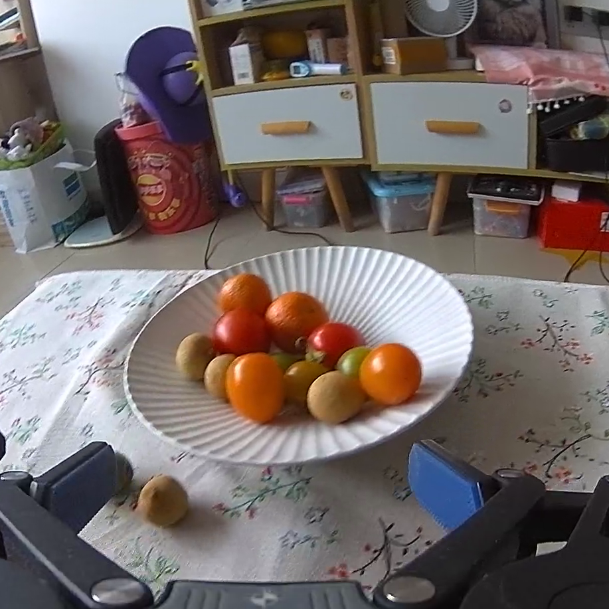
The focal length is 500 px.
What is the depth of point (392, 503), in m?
0.231
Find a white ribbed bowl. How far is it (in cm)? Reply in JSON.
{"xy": [406, 291], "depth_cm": 32.3}
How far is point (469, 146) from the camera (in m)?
0.993
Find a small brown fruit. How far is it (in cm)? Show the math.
Location: (163, 499)
Opposite edges: (145, 484), (182, 521)
Apparent size = √((182 - 145)² + (521 - 484)²) = 52 px
True size ≈ 2.7 cm
Distance = focal length × true size / apparent size = 500 × 2.7 / 52 = 26.0 cm
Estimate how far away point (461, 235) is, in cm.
116.7
